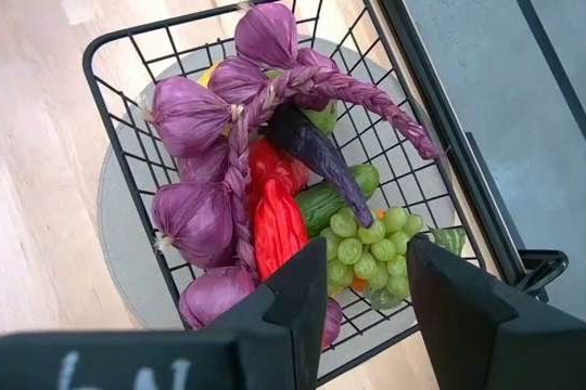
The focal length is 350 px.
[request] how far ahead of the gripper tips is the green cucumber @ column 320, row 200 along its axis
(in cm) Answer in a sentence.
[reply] Only counting the approach direction, the green cucumber @ column 320, row 200 is forward of the fingertip plane by 16.7 cm.
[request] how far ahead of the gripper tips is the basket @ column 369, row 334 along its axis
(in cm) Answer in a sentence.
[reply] Only counting the approach direction, the basket @ column 369, row 334 is forward of the fingertip plane by 21.1 cm.
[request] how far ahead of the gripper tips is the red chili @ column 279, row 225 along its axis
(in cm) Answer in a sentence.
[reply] Only counting the approach direction, the red chili @ column 279, row 225 is forward of the fingertip plane by 13.0 cm.
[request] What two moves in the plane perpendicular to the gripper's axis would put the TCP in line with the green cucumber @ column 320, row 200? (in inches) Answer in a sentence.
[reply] The in-plane displacement from the gripper axis to the green cucumber @ column 320, row 200 amounts to 0.9 in left and 1.8 in down.
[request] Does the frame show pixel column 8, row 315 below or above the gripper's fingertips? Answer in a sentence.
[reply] Pixel column 8, row 315 appears below the gripper's fingertips in the frame.
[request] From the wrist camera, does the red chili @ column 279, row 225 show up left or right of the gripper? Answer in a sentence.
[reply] The red chili @ column 279, row 225 lies to the gripper's left.
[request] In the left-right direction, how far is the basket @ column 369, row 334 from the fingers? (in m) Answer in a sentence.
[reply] The horizontal offset in the image from the tool tip to the basket @ column 369, row 334 is 0.027 m right.
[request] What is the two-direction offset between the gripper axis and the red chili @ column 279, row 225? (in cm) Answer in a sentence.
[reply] In the end effector's frame, pointing the fingers straight at the red chili @ column 279, row 225 calls for a shift of 5.0 cm left and 5.2 cm down.
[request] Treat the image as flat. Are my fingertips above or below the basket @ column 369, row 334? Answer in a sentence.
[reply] The fingertips appear above the basket @ column 369, row 334 in the image.
